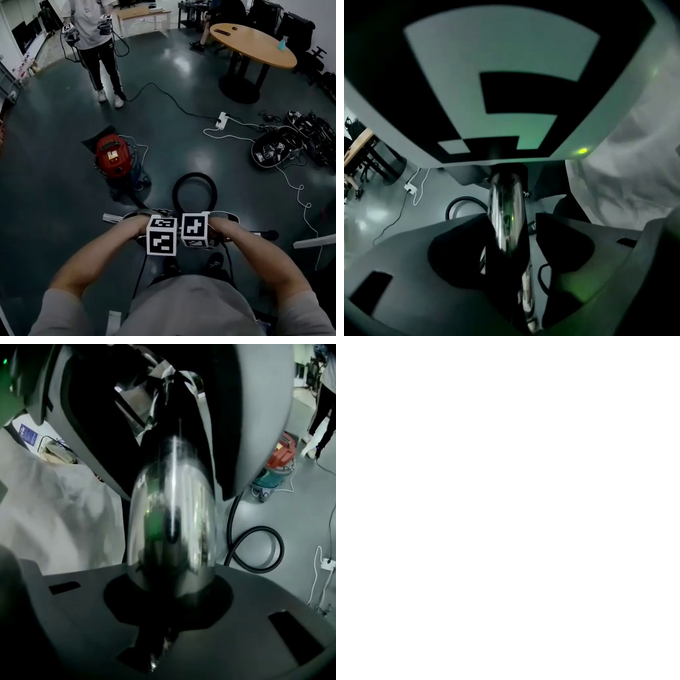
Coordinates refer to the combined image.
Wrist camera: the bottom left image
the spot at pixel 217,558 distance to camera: 71.7 cm
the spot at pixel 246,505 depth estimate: 70.9 cm
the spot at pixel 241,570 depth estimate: 61.1 cm
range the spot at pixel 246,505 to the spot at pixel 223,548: 41.1 cm
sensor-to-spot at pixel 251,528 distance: 63.0 cm
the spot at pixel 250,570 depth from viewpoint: 56.8 cm
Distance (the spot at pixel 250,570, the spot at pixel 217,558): 28.8 cm
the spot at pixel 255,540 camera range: 61.6 cm
